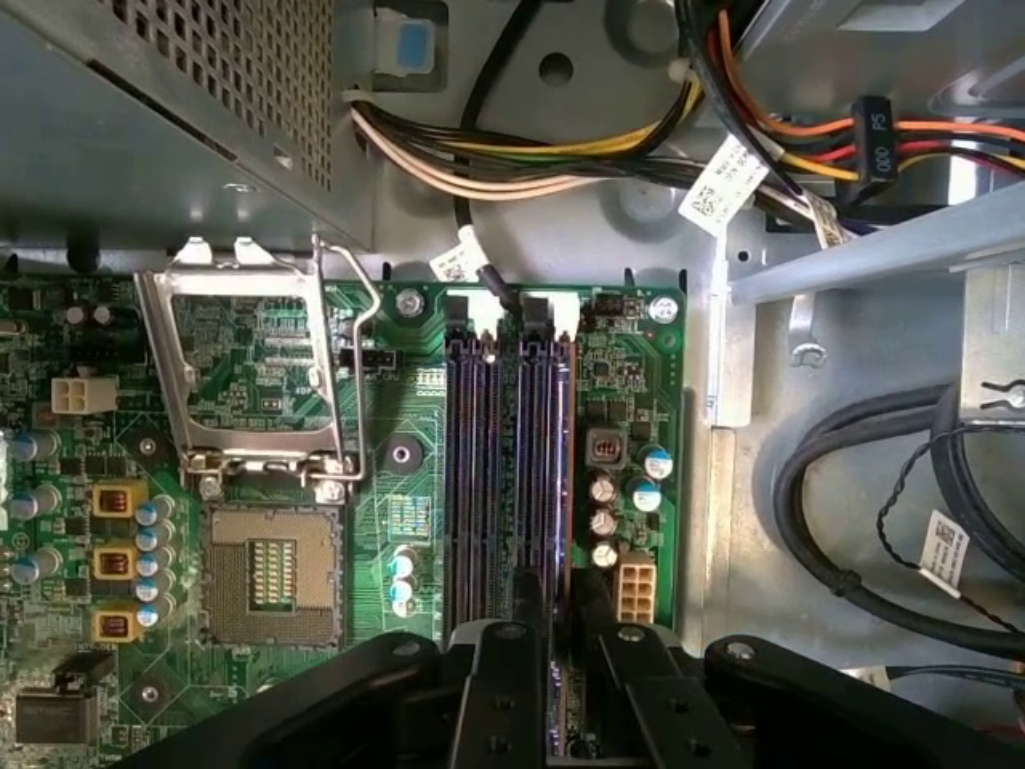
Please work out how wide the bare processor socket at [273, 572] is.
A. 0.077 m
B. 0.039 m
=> B
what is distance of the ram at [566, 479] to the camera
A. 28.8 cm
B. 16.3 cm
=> B
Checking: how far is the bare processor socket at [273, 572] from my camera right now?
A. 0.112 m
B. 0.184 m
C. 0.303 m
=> B
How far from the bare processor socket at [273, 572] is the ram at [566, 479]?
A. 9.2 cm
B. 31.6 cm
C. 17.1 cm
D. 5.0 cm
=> A
